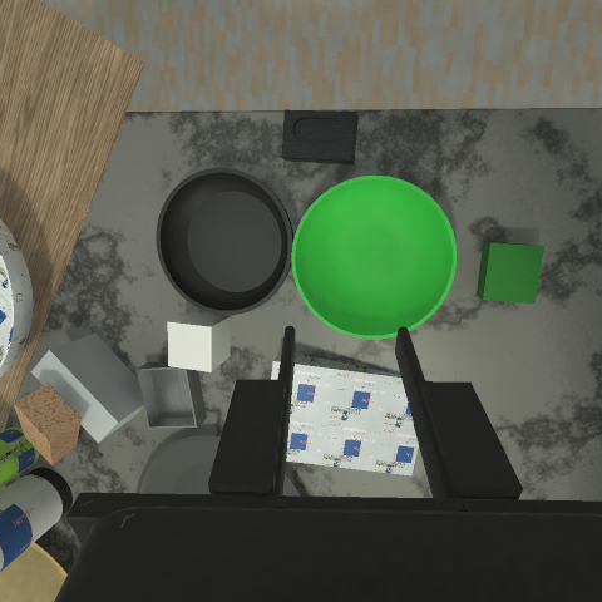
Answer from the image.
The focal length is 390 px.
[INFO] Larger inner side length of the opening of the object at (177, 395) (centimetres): 6.2
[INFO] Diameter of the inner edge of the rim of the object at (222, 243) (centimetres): 12.2
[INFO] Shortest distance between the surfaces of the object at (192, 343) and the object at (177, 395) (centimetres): 0.7
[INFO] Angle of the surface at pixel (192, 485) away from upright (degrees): 90
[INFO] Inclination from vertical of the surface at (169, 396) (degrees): 90
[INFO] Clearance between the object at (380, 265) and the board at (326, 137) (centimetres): 2.2
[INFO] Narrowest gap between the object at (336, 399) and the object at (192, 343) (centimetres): 5.4
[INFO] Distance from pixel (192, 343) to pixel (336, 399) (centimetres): 14.3
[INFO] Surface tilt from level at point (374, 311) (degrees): 41
